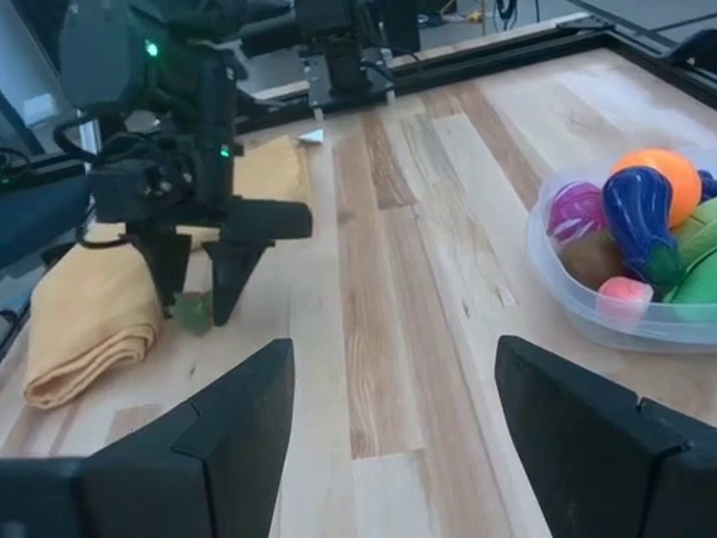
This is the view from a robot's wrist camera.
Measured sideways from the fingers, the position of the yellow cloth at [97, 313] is 23.6 centimeters left.
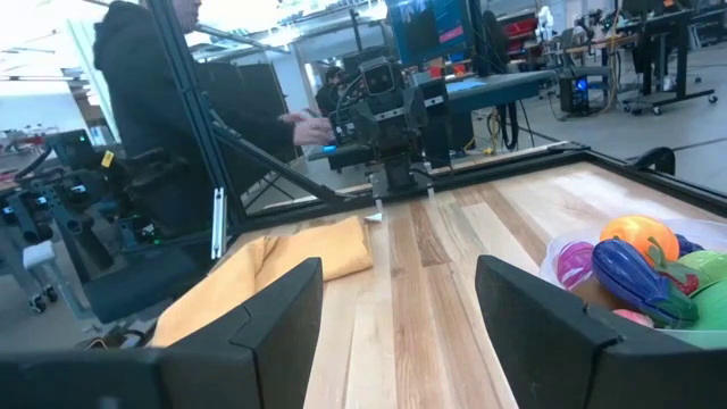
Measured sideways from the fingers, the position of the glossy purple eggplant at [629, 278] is 17.8 centimeters right.
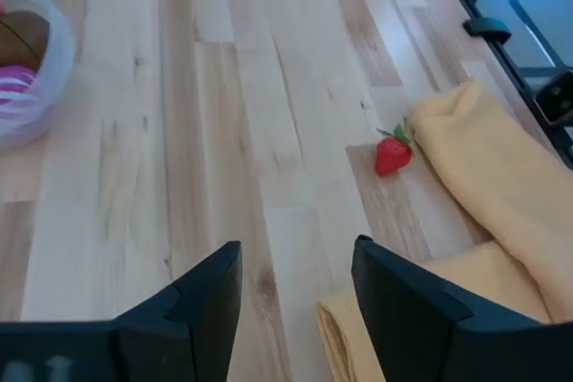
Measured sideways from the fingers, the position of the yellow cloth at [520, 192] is 21.7 centimeters right.
